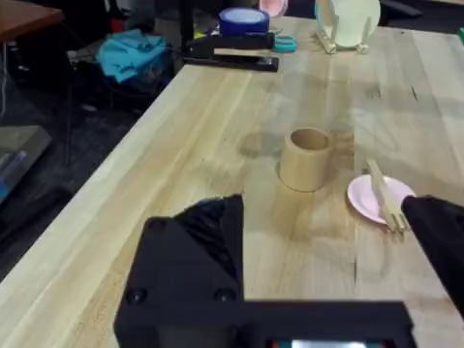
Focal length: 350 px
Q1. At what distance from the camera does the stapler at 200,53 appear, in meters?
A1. approximately 0.669 meters

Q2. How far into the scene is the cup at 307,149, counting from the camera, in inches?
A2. approximately 16.9 inches

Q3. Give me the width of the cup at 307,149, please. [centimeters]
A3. approximately 5.4 centimeters

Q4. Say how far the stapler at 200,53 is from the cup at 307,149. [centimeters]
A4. approximately 35.2 centimeters

